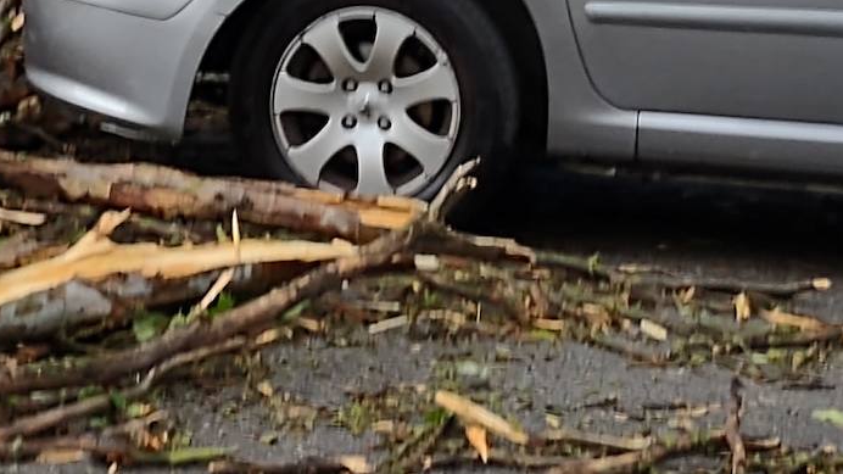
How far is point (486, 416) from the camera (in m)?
7.362
